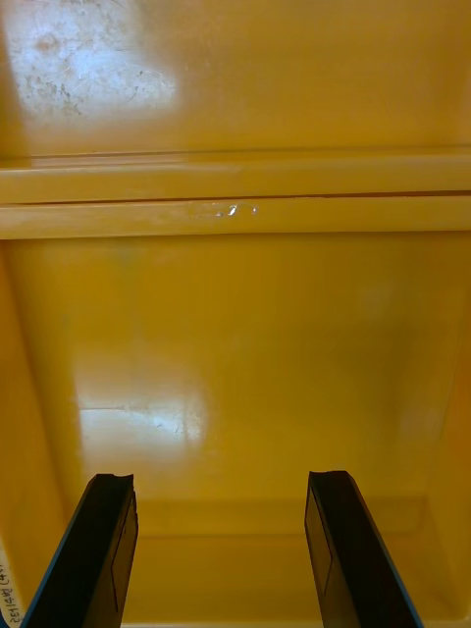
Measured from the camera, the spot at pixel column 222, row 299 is 25.2 cm away.
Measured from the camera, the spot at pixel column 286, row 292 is 25.0 cm away.
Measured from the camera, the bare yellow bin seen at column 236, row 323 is 25.8 cm away.
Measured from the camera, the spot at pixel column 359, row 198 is 16.7 cm away.
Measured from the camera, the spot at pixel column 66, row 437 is 29.4 cm away.
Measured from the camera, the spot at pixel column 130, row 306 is 25.5 cm away.
